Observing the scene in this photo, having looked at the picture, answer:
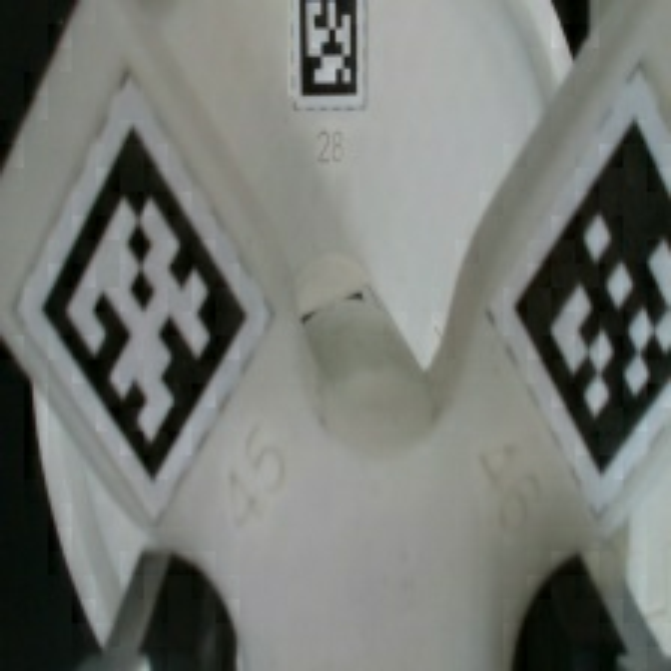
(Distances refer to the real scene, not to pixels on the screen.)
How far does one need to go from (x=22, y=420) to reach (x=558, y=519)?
18.0cm

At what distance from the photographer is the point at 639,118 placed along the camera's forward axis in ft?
0.21

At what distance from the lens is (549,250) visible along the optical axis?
6.1 centimetres

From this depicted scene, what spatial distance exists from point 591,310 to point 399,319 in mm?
112

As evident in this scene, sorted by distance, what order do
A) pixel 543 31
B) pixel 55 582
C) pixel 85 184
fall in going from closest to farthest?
1. pixel 85 184
2. pixel 543 31
3. pixel 55 582

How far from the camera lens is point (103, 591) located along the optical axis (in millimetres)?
174

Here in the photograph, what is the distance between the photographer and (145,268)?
55 mm

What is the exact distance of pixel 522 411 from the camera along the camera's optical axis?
63 mm

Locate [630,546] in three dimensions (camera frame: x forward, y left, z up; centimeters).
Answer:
(17.5, -10.7, -4.5)

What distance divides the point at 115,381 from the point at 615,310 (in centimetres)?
6.6

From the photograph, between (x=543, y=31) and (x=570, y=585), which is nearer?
(x=570, y=585)

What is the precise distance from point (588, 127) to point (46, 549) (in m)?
0.20

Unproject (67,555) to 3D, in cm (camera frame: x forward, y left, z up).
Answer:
(16.8, 9.6, -4.5)

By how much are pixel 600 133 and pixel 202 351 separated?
0.05 metres

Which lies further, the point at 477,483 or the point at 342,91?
the point at 342,91

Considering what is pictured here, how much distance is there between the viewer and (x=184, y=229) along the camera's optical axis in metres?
0.06

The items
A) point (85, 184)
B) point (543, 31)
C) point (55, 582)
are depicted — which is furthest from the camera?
point (55, 582)

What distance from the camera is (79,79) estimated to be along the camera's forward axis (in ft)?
0.17

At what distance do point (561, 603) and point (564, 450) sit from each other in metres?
0.01

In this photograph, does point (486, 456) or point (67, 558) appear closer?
point (486, 456)

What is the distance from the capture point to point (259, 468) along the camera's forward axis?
0.06 m

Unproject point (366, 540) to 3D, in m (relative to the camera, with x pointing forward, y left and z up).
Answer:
(0.064, -0.004, -0.016)

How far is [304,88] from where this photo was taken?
163 millimetres
